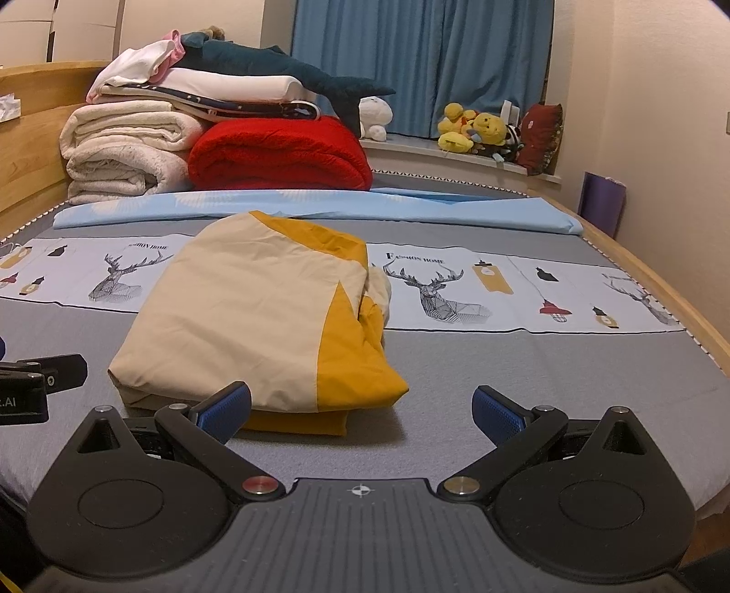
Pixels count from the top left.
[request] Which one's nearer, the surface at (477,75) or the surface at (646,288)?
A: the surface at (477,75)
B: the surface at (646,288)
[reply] B
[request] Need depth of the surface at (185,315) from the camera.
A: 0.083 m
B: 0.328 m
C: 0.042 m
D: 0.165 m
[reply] B
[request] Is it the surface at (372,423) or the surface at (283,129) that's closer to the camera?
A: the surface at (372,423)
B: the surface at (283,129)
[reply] A
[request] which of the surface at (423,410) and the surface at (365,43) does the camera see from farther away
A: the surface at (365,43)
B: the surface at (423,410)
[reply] A
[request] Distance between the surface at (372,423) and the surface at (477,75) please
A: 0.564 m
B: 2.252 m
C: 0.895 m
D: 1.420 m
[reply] B
